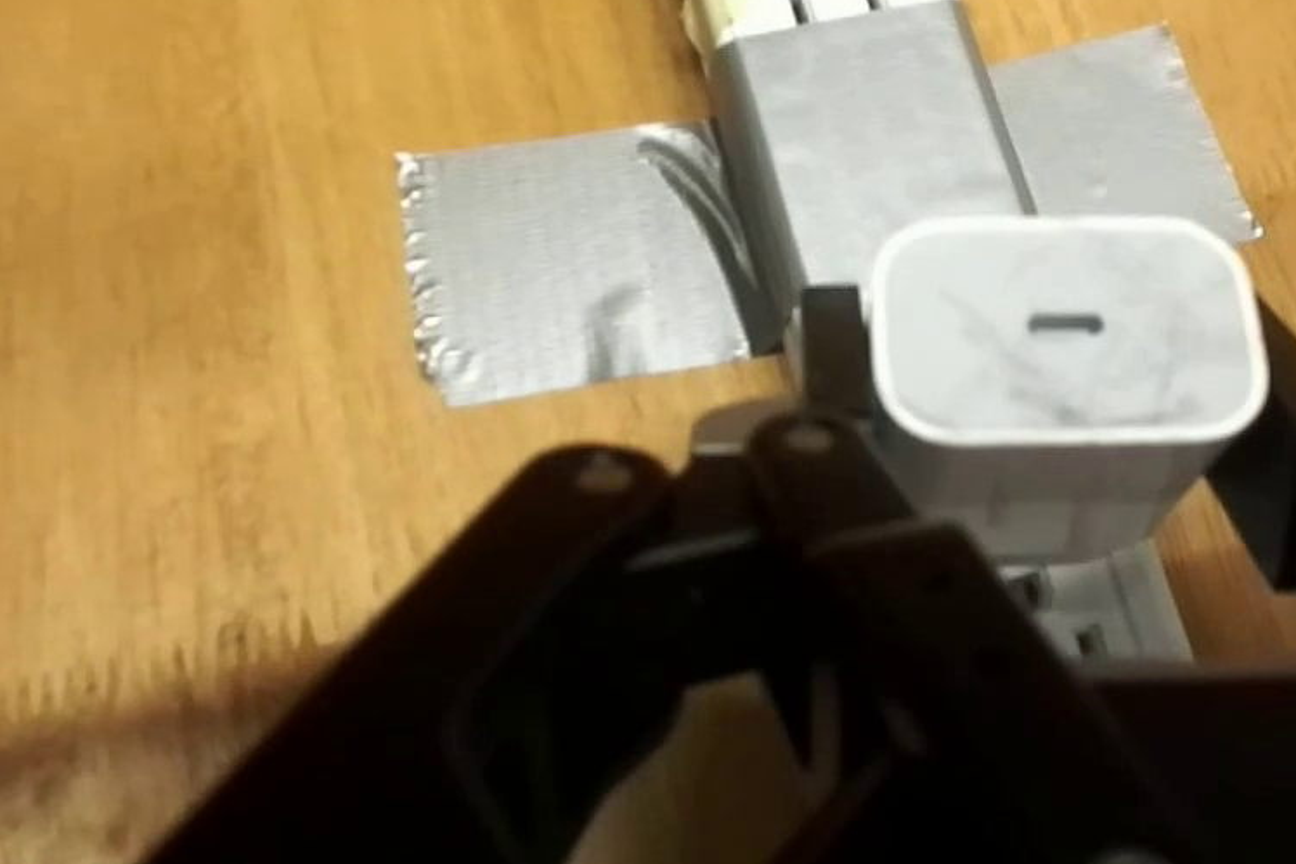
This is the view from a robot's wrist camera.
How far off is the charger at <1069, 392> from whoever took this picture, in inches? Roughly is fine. It's 6 in away.
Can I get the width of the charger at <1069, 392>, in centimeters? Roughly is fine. 4 cm
